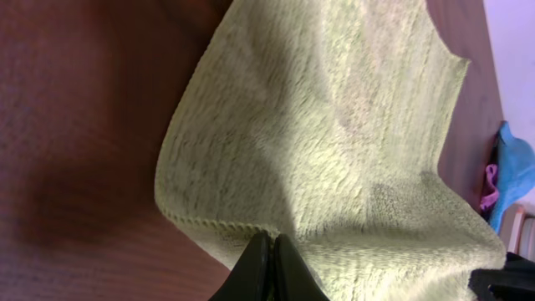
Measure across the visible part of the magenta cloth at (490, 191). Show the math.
Real size ≈ 9.2 cm
Opposite edges: (487, 209), (495, 163)
Apparent size = √((495 - 487)² + (209 - 163)²) = 47 px
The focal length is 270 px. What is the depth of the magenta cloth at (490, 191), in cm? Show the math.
Depth = focal length × real size / apparent size = 270 × 9.2 / 47 = 52.9 cm
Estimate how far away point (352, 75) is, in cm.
19.4
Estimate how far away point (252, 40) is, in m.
0.133
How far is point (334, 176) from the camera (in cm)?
19.0
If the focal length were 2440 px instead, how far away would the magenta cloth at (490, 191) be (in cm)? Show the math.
Depth = focal length × real size / apparent size = 2440 × 9.2 / 47 = 477.6 cm
